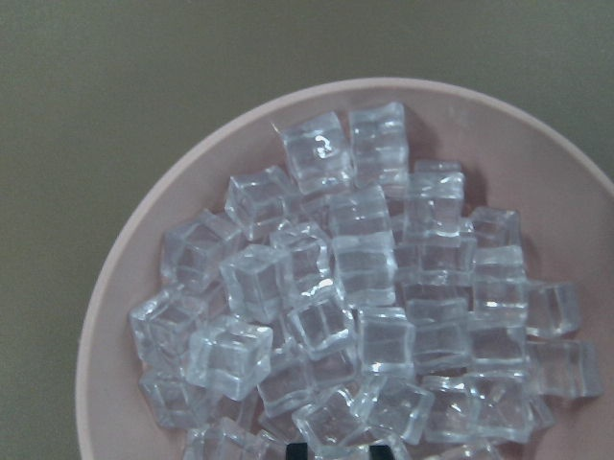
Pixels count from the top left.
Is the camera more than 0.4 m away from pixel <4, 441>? No
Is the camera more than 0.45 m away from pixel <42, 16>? No
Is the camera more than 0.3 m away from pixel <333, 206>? No
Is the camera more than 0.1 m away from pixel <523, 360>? Yes
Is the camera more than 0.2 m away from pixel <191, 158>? No
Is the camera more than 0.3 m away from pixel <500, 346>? No
